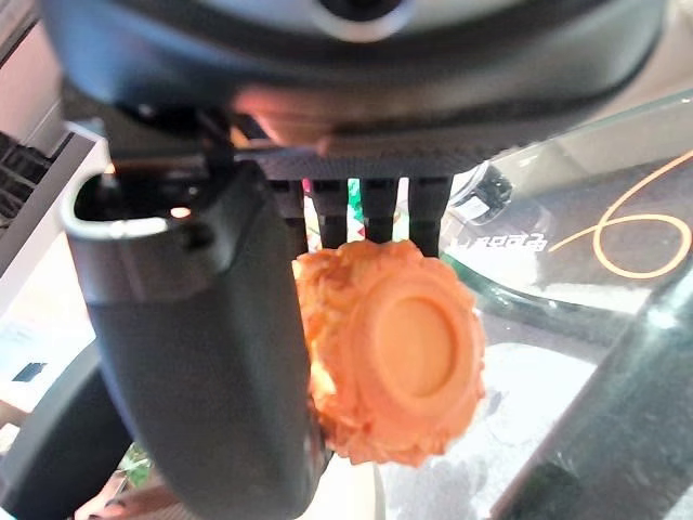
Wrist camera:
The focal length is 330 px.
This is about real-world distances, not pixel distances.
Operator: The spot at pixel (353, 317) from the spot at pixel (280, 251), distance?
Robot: distance from the spot at pixel (353, 317) to the spot at pixel (280, 251) is roughly 3.4 centimetres
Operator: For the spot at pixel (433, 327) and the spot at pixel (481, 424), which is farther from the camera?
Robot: For the spot at pixel (433, 327) versus the spot at pixel (481, 424), the deeper object is the spot at pixel (481, 424).
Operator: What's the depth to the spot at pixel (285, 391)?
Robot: The camera's distance to the spot at pixel (285, 391) comes out to 6.6 centimetres.
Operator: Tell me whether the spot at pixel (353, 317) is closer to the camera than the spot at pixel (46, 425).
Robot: Yes.
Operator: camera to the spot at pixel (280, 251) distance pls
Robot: Looking through the camera, the spot at pixel (280, 251) is about 6.3 centimetres away.
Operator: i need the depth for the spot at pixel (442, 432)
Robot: Looking through the camera, the spot at pixel (442, 432) is about 9.0 centimetres away.
